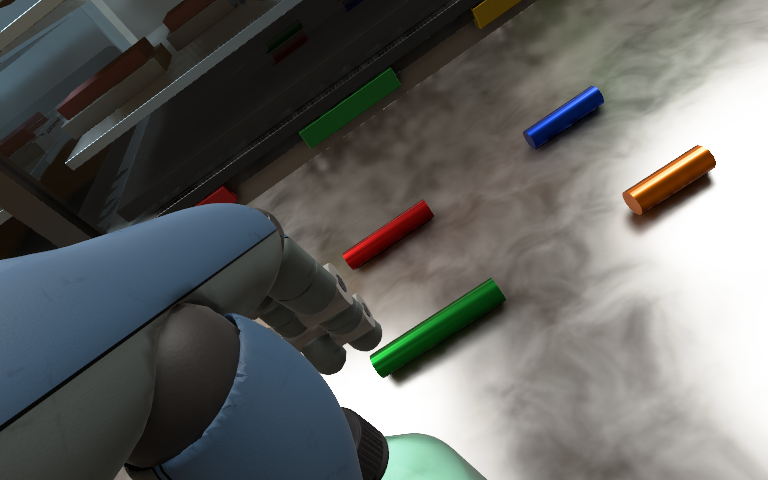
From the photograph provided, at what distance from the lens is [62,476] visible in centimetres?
7.4

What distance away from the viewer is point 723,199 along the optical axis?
1.430ft

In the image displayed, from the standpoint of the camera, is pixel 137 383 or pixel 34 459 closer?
pixel 34 459

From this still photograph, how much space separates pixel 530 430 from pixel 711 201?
272 millimetres

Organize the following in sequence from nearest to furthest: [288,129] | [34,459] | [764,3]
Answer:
[34,459]
[764,3]
[288,129]

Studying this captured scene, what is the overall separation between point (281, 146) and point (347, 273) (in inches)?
22.66

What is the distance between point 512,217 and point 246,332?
0.479 metres

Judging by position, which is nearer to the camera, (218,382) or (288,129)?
(218,382)

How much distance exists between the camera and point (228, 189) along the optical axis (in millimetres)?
1141

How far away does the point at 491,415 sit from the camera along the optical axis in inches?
16.32

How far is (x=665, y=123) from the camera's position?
0.531 m

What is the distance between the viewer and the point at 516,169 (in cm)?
60.8

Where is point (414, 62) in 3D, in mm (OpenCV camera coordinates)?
(72, -419, 1116)

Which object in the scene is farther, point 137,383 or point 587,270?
point 587,270

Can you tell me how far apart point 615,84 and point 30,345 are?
687 millimetres

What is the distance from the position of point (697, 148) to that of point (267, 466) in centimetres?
49.5

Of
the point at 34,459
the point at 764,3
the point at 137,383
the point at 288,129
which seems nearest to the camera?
the point at 34,459

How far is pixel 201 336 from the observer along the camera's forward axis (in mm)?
109

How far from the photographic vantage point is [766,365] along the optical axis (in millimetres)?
336

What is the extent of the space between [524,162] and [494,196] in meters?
0.063

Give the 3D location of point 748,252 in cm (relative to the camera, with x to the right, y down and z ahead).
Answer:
(30.3, 1.0, 39.4)

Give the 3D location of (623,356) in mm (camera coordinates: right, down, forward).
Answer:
(198, 96, 390)

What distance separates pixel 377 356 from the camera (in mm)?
486
